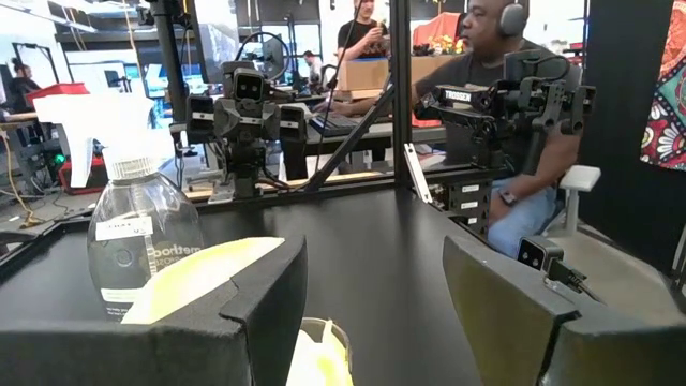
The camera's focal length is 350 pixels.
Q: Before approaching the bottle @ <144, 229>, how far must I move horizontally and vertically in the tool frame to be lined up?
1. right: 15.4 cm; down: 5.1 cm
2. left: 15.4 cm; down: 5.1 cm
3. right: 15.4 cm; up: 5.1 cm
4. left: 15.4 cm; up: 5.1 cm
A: 2
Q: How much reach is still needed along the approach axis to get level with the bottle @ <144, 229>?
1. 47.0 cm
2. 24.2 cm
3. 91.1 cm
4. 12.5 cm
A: 4
